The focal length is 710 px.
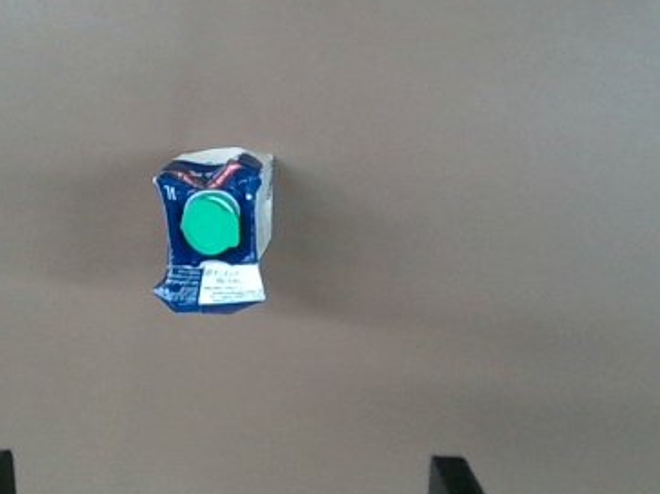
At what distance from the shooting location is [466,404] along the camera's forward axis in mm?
615

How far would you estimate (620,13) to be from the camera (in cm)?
56.0

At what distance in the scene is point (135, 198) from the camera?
559 millimetres

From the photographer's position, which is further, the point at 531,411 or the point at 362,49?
the point at 531,411

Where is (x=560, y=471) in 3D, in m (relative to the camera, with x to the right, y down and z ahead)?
(0.199, 0.194, 0.634)

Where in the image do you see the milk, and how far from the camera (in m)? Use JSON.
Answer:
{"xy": [213, 233], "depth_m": 0.369}

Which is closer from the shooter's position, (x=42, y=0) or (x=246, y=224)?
(x=246, y=224)

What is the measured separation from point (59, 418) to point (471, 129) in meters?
0.42

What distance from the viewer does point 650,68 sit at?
0.57 meters

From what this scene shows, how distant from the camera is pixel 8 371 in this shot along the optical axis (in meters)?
0.58

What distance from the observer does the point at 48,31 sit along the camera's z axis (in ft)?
1.73

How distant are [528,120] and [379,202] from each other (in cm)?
13.5

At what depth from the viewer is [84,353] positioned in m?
0.58

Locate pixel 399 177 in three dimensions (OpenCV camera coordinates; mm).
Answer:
(55, -57, 572)

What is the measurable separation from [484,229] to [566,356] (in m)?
0.13

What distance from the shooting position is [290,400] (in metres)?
0.60

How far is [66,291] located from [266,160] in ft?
0.67

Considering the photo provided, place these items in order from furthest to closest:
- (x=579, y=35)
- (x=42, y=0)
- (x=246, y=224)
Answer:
(x=579, y=35), (x=42, y=0), (x=246, y=224)
